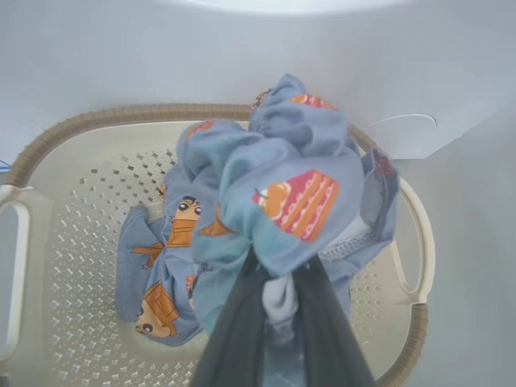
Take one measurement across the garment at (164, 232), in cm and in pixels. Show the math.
Actual span ≈ 14.7 cm
Edge pixels: (154, 340), (170, 170)
Apparent span = √((170 − 154)² + (340 − 170)²) = 171 px
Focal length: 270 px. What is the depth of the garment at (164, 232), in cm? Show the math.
Depth = focal length × actual span / apparent span = 270 × 14.7 / 171 = 23.2 cm
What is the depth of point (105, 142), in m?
0.203
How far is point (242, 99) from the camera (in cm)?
21.0
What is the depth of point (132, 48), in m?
0.150
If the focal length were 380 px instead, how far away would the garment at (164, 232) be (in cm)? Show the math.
Depth = focal length × actual span / apparent span = 380 × 14.7 / 171 = 32.7 cm
